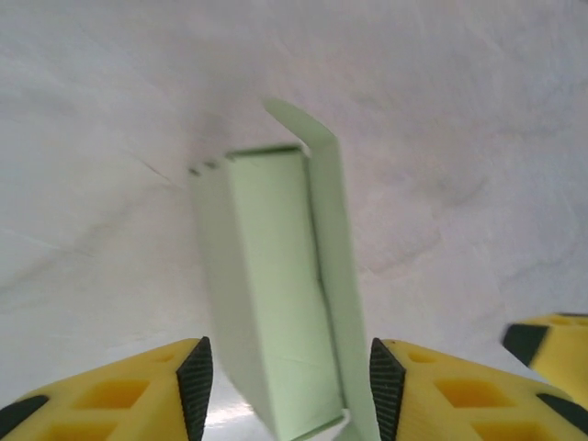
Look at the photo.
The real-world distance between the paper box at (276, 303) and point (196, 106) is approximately 157 mm.
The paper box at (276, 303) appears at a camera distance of 176 mm.
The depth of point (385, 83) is 331 mm.
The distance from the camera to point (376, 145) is 329 mm.
